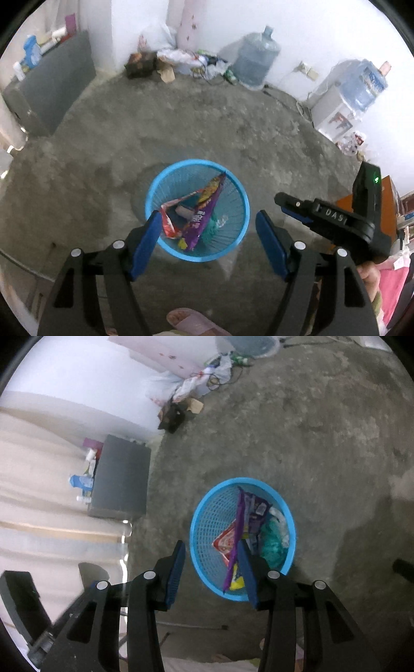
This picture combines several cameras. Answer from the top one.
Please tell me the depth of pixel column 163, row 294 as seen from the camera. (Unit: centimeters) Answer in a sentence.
Pixel column 163, row 294 lies at roughly 42.4 centimeters from the camera.
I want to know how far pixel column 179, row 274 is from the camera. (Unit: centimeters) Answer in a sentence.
From where the picture was taken, pixel column 179, row 274 is about 46.8 centimeters away.
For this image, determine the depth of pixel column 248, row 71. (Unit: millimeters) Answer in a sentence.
Pixel column 248, row 71 sits 870 millimeters from the camera.
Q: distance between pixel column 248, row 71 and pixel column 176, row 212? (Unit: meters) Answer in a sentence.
distance from pixel column 248, row 71 to pixel column 176, row 212 is roughly 0.977 meters
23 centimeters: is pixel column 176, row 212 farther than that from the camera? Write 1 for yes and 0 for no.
1
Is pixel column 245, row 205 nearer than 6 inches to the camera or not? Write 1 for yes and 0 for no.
0
